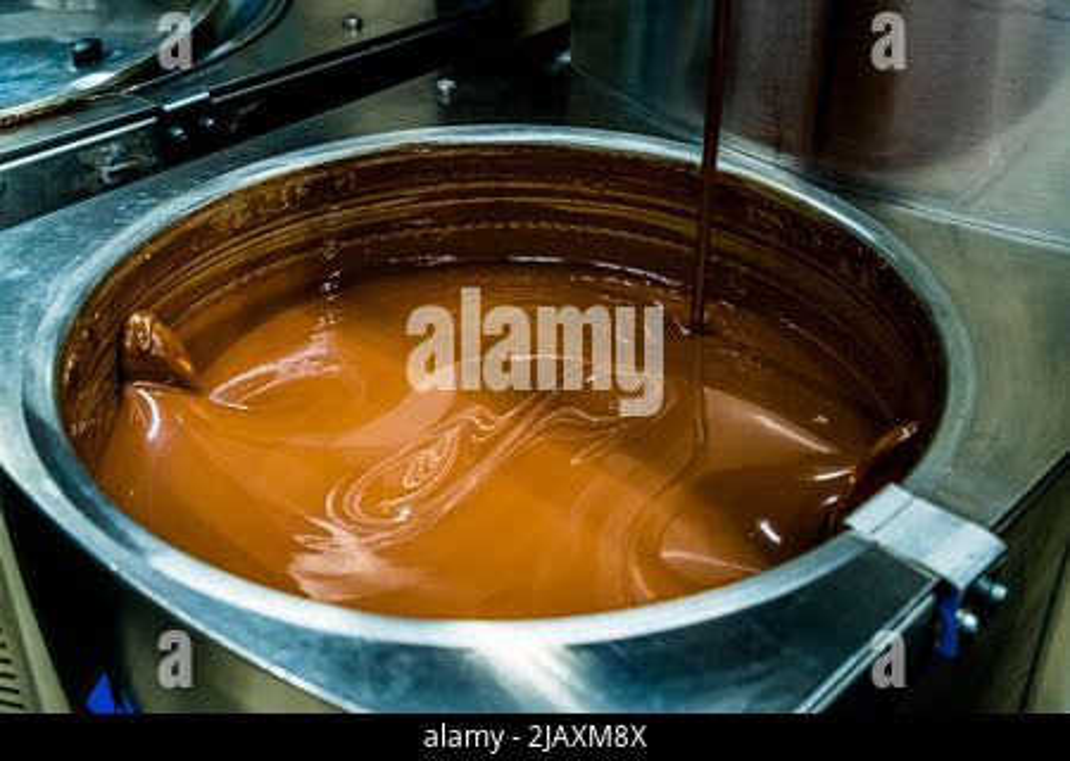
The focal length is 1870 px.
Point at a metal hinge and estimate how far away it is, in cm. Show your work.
Location: (938, 557)
Edges: (880, 493), (990, 617)
Span in the image = √((990 - 880)² + (617 - 493)²) = 166 px
Real span ≈ 7.8 cm
Depth = focal length × real span / span in the image = 1870 × 7.8 / 166 = 87.9 cm
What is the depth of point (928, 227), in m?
1.102
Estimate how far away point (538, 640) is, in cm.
84.0
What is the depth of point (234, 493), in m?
1.050
